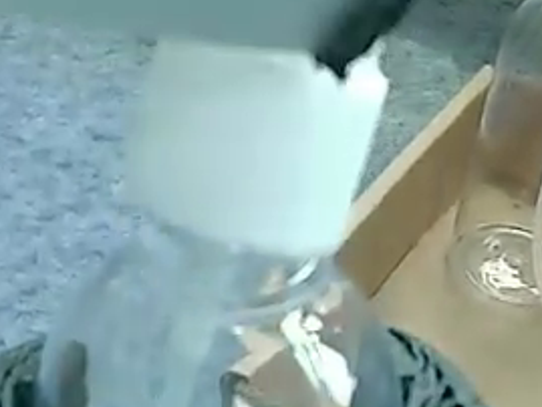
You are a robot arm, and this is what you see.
- Checking: how far is the spot at pixel (148, 345) from my camera right now in mm?
- approximately 96 millimeters
- Is the spot at pixel (73, 57) or is the spot at pixel (393, 389) the farther one from the camera?
- the spot at pixel (73, 57)
- Measure the straight-line distance from the spot at pixel (393, 389) to the spot at pixel (228, 343). Measure in mm.
- approximately 23 millimeters
